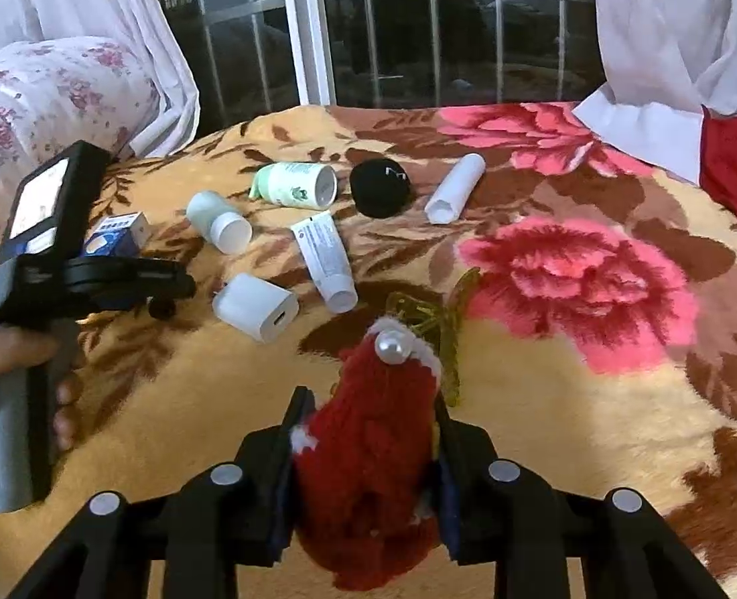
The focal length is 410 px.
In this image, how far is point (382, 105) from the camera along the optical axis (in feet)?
2.277

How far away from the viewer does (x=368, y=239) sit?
349 millimetres

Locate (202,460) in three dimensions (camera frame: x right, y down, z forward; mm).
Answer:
(-87, 85, 193)

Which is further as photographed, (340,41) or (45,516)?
(340,41)

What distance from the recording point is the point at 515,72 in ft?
1.957

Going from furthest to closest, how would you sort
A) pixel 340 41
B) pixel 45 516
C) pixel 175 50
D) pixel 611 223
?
pixel 340 41 → pixel 175 50 → pixel 611 223 → pixel 45 516

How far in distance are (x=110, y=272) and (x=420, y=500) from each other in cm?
19.3

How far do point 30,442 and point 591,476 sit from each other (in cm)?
28.8

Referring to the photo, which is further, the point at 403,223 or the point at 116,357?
the point at 403,223

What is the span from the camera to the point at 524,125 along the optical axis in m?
0.507

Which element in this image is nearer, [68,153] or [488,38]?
[68,153]

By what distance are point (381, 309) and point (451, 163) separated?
0.246 meters

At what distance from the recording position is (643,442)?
177 mm

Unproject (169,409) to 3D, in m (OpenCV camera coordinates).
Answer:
(-0.123, 0.068, 0.228)

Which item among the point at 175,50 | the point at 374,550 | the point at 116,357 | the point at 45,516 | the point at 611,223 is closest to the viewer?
the point at 374,550

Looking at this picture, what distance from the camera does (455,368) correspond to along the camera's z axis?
239 mm

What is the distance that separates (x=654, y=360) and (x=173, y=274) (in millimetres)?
320

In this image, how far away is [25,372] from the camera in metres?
0.160

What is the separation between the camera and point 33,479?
0.149m

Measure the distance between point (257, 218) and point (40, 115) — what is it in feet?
1.228

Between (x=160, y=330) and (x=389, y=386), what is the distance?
26.3cm

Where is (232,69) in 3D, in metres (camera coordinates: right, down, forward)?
(-0.269, -0.454, 0.692)

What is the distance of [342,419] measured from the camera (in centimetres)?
8.8
